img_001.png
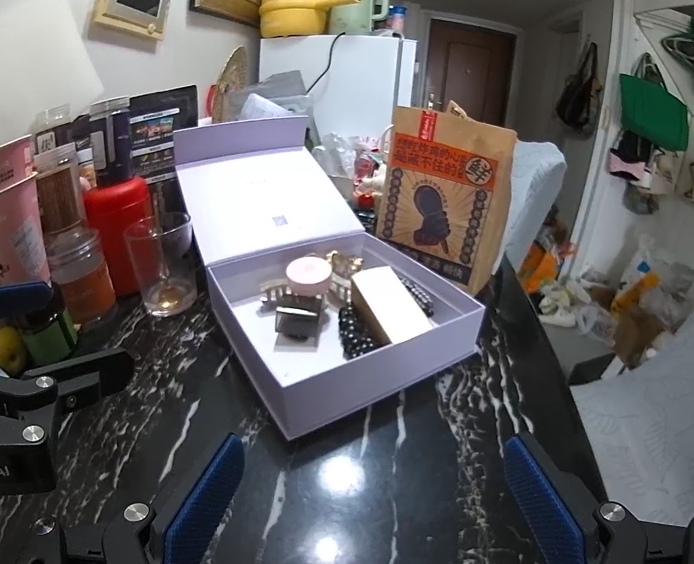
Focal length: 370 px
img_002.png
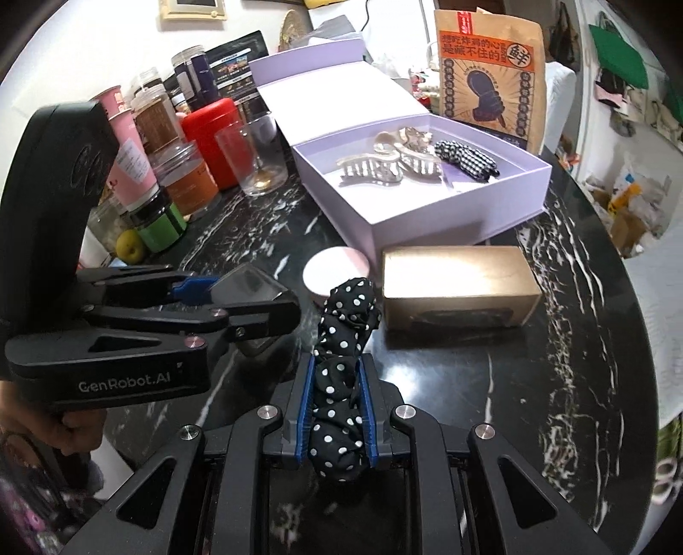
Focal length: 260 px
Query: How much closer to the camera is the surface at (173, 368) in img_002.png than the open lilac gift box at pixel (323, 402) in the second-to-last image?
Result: 20.8 cm
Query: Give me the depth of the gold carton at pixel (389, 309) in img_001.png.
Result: 34.4 cm
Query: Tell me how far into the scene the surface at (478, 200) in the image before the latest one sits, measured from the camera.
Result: 41.5 cm
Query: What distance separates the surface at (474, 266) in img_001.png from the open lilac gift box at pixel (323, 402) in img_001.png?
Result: 27.2 cm
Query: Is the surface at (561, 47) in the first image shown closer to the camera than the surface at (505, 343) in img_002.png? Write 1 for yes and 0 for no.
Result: 0
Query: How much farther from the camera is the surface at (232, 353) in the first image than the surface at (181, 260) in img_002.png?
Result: 6.8 cm
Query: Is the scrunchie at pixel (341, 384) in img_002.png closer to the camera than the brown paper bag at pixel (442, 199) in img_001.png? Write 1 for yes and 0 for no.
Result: 1
